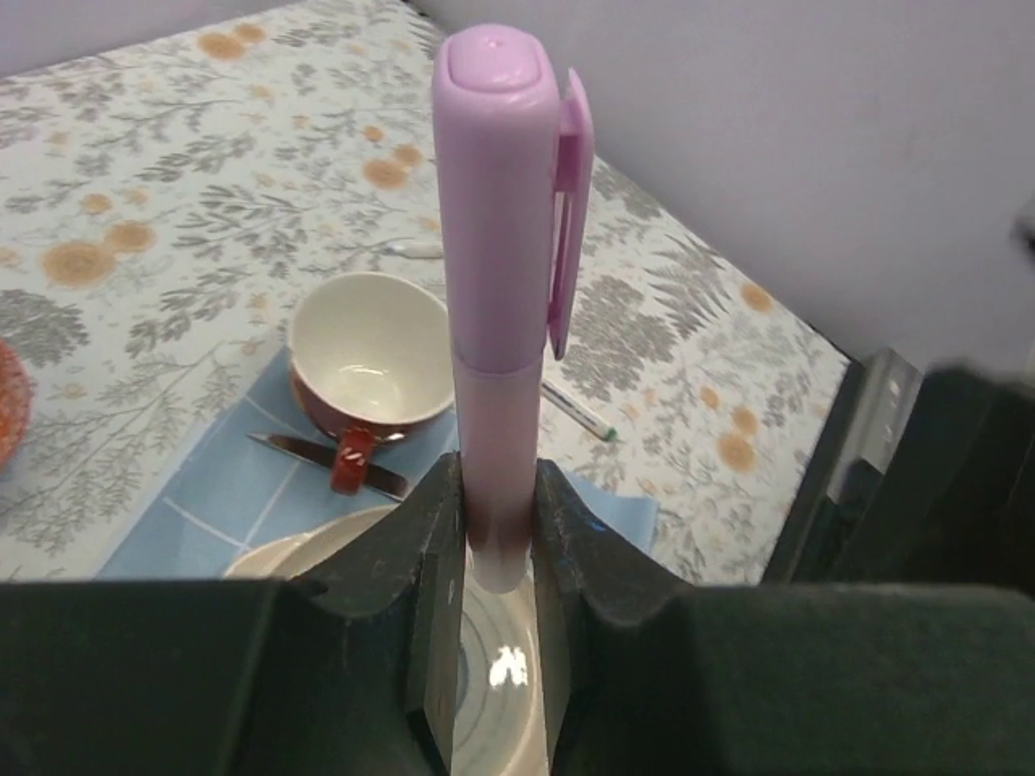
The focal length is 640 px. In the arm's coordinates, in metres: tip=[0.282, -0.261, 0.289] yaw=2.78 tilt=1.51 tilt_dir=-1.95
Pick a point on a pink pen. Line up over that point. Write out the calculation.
Pink pen: at (511, 141)
Spot straight below the gripper: (334, 687)
Error right in the image ≈ -0.030 m (as if seen from straight overhead; perspective puts the point's pixel right of the landing spot)
Error up in the image ≈ -0.010 m (as if seen from straight overhead; perspective puts the point's pixel above the landing spot)
Image right, in the arm's axes = (cos(yaw), sin(yaw)) = (cos(2.78), sin(2.78)) = (-0.935, 0.354)
Image up, in the arm's axes = (-sin(yaw), cos(yaw)) = (-0.354, -0.935)
Move = error right × image right + error up × image up = -0.030 × (-0.935, 0.354) + (-0.010) × (-0.354, -0.935) = (0.032, -0.001) m
Target = tip + move = (0.282, -0.261) + (0.032, -0.001) = (0.314, -0.262) m
Length of the move = √(0.032² + (-0.001)²) = 0.032 m
Lined up before the move (within 0.02 m)? 0.032 ≥ 0.02, so no
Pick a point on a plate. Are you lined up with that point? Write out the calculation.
Plate: at (497, 728)
Spot straight below the gripper: (334, 687)
Error right in the image ≈ 0.093 m
Error up in the image ≈ -0.016 m
Image right, in the arm's axes = (cos(yaw), sin(yaw)) = (cos(2.78), sin(2.78)) = (-0.935, 0.354)
Image up, in the arm's axes = (-sin(yaw), cos(yaw)) = (-0.354, -0.935)
Move = error right × image right + error up × image up = 0.093 × (-0.935, 0.354) + (-0.016) × (-0.354, -0.935) = (-0.081, 0.048) m
Target = tip + move = (0.282, -0.261) + (-0.081, 0.048) = (0.201, -0.213) m
Length of the move = √((-0.081)² + 0.048²) = 0.094 m
Lined up (within 0.02 m)? 0.094 ≥ 0.02, so no
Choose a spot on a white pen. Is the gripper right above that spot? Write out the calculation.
White pen: at (570, 404)
Spot straight below the gripper: (334, 687)
Error right in the image ≈ 0.150 m
Error up in the image ≈ 0.220 m
Image right, in the arm's axes = (cos(yaw), sin(yaw)) = (cos(2.78), sin(2.78)) = (-0.935, 0.354)
Image up, in the arm's axes = (-sin(yaw), cos(yaw)) = (-0.354, -0.935)
Move = error right × image right + error up × image up = 0.150 × (-0.935, 0.354) + 0.220 × (-0.354, -0.935) = (-0.218, -0.153) m
Target = tip + move = (0.282, -0.261) + (-0.218, -0.153) = (0.064, -0.414) m
Length of the move = √((-0.218)² + (-0.153)²) = 0.266 m
Lined up (within 0.02 m)? 0.266 ≥ 0.02, so no
